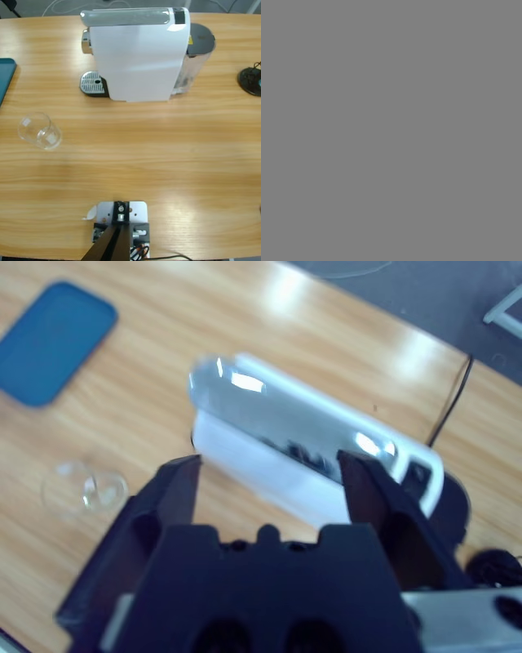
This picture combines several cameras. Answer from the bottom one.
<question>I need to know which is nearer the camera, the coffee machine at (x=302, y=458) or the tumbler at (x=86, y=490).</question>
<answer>the coffee machine</answer>
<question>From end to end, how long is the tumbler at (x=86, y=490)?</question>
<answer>roughly 139 millimeters</answer>
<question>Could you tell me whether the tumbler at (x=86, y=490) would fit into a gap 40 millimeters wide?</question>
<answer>no</answer>
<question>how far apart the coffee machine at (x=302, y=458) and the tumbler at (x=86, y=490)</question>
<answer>roughly 379 millimeters</answer>
